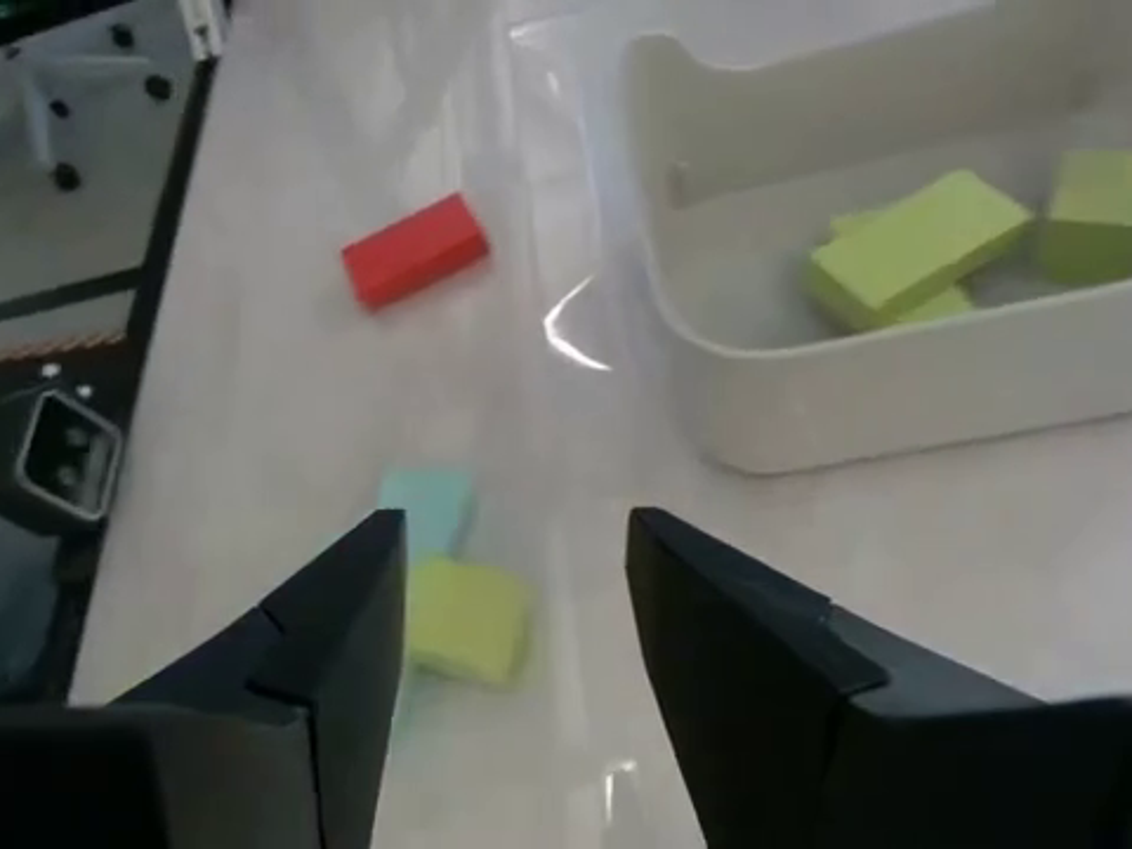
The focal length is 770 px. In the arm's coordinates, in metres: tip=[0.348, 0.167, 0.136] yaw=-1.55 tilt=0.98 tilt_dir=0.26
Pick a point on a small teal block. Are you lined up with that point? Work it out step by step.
Small teal block: pixel (423, 491)
Spot straight below the gripper: (657, 732)
Error right in the picture ≈ -0.067 m
Error up in the picture ≈ 0.078 m
Picture right, in the arm's axes = (cos(yaw), sin(yaw)) = (cos(-1.55), sin(-1.55)) = (0.021, -1.000)
Picture up, in the arm's axes = (-sin(yaw), cos(yaw)) = (1.000, 0.021)
Move = error right × picture right + error up × picture up = -0.067 × (0.021, -1.000) + 0.078 × (1.000, 0.021) = (0.077, 0.069) m
Goal = tip + move = (0.348, 0.167) + (0.077, 0.069) = (0.425, 0.236) m
Distance to move = √(0.077² + 0.069²) = 0.103 m
Lined up (within 0.02 m)? 0.103 ≥ 0.02, so no
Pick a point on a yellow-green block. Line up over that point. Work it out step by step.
Yellow-green block: pixel (470, 600)
Spot straight below the gripper: (657, 732)
Error right in the picture ≈ -0.047 m
Error up in the picture ≈ 0.035 m
Picture right, in the arm's axes = (cos(yaw), sin(yaw)) = (cos(-1.55), sin(-1.55)) = (0.021, -1.000)
Picture up, in the arm's axes = (-sin(yaw), cos(yaw)) = (1.000, 0.021)
Move = error right × picture right + error up × picture up = -0.047 × (0.021, -1.000) + 0.035 × (1.000, 0.021) = (0.034, 0.048) m
Goal = tip + move = (0.348, 0.167) + (0.034, 0.048) = (0.382, 0.215) m
Distance to move = √(0.034² + 0.048²) = 0.059 m
Lined up before the move (within 0.02 m)? 0.059 ≥ 0.02, so no
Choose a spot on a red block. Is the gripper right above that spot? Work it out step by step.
Red block: pixel (428, 246)
Spot straight below the gripper: (657, 732)
Error right in the picture ≈ -0.069 m
Error up in the picture ≈ 0.195 m
Picture right, in the arm's axes = (cos(yaw), sin(yaw)) = (cos(-1.55), sin(-1.55)) = (0.021, -1.000)
Picture up, in the arm's axes = (-sin(yaw), cos(yaw)) = (1.000, 0.021)
Move = error right × picture right + error up × picture up = -0.069 × (0.021, -1.000) + 0.195 × (1.000, 0.021) = (0.194, 0.073) m
Goal = tip + move = (0.348, 0.167) + (0.194, 0.073) = (0.542, 0.240) m
Distance to move = √(0.194² + 0.073²) = 0.207 m
Lined up (within 0.02 m)? 0.207 ≥ 0.02, so no
